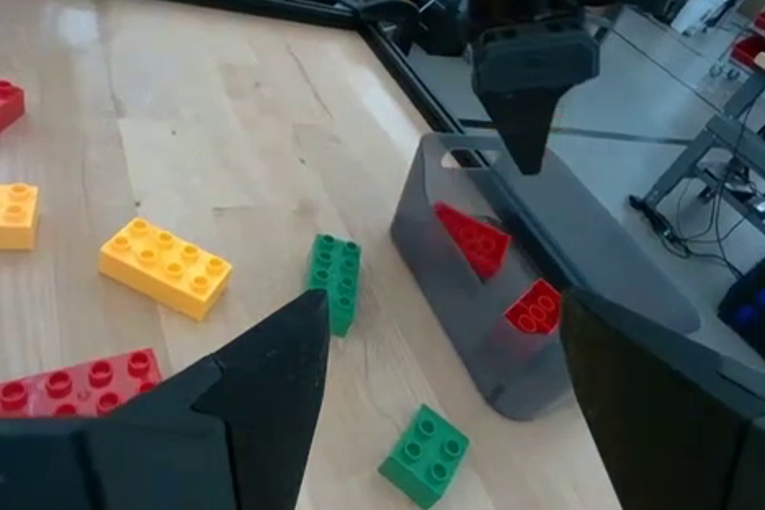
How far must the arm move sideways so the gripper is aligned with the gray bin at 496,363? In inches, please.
Right: 2.0 in.
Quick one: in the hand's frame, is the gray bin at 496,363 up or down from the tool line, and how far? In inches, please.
Down: 5.4 in.
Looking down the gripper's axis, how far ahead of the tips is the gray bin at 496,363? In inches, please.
6.7 in.
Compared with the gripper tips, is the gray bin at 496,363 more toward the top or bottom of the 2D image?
Bottom.
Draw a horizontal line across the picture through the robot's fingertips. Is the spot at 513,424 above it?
No.
